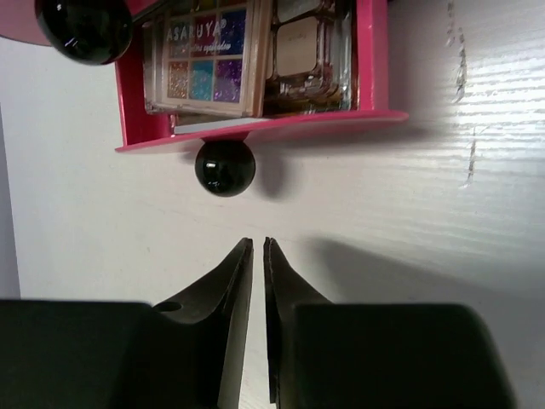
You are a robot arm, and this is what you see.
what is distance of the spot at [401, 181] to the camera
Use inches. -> 5.5 inches
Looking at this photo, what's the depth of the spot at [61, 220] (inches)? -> 18.3 inches
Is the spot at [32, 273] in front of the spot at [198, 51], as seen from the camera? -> nope
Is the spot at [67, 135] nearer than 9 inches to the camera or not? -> nope
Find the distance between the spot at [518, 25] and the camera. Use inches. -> 4.3 inches
